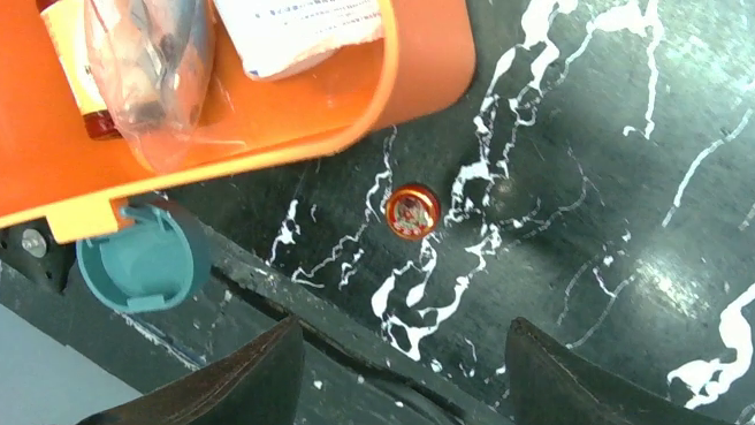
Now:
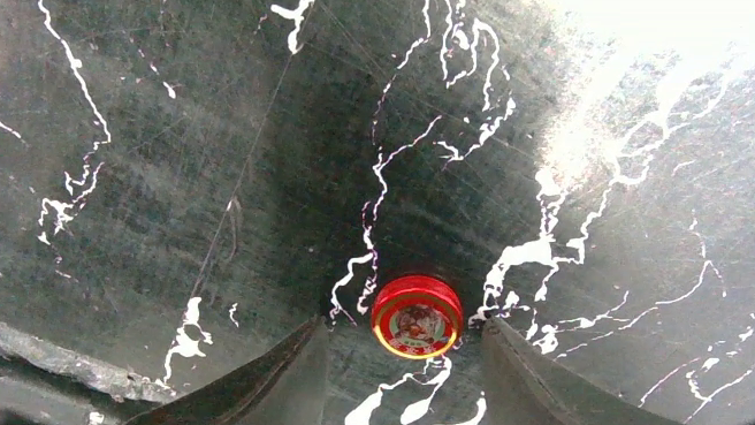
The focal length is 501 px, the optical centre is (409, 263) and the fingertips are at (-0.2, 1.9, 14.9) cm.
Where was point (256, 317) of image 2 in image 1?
[325, 214]
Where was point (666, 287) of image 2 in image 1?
[564, 197]
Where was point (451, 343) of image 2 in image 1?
[430, 228]
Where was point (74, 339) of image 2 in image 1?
[229, 228]
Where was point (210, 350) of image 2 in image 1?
[298, 239]
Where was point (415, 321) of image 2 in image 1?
[408, 209]
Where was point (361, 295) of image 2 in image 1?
[382, 199]
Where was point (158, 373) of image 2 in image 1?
[268, 256]
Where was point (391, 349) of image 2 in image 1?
[396, 231]
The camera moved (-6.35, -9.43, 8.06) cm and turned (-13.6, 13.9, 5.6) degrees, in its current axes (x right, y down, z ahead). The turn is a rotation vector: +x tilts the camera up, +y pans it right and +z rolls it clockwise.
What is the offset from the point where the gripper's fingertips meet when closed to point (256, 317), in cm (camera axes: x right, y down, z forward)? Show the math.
Match in image 1: (325, 214)
Lens distortion: small
With the camera's turn undone = (325, 214) rotated by (13.6, -13.9, -5.6) degrees = (172, 96)
Shift in y = 96 − 317 = -221 px
Pixels from centre = 96 − 263 = -167 px
Depth = (focal length × move down − pixels from centre × move ahead) / shift = (501 × (-9.43) − (-167) × 8.06) / (-221) = (-4724.43 − (-1346.02)) / (-221) = -3378.41 / (-221) = 15.3 cm
Right of the camera = (x − centre x) × depth / focal length = (256 − 409) × 15.3 / 501 = -4.7 cm
Down from the camera = (y − centre y) × depth / focal length = (317 − 263) × 15.3 / 501 = 1.6 cm
Offset = (right, down, depth) − fingertips = (-4.7, 1.6, 15.3) − (-0.2, 1.9, 14.9) = (-4.5, -0.3, 0.4) cm
Would closing now pinch that exact spot? maybe
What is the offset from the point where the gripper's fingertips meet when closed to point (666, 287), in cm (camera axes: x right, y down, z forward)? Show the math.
Match in image 1: (564, 197)
Lens distortion: small
With the camera's turn undone = (564, 197) rotated by (13.6, -13.9, -5.6) degrees = (430, 66)
Shift in x = 430 − 666 = -236 px
Pixels from centre = 430 − 409 = 21 px
Depth = (focal length × move right − pixels from centre × move ahead) / shift = (501 × (-6.35) − 21 × 8.06) / (-236) = (-3181.35 − 169.26) / (-236) = -3350.61 / (-236) = 14.2 cm
Right of the camera = (x − centre x) × depth / focal length = (666 − 409) × 14.2 / 501 = 7.3 cm
Down from the camera = (y − centre y) × depth / focal length = (287 − 263) × 14.2 / 501 = 0.7 cm
Offset = (right, down, depth) − fingertips = (7.3, 0.7, 14.2) − (-0.2, 1.9, 14.9) = (7.5, -1.2, -0.7) cm
Would closing now pinch that exact spot? no
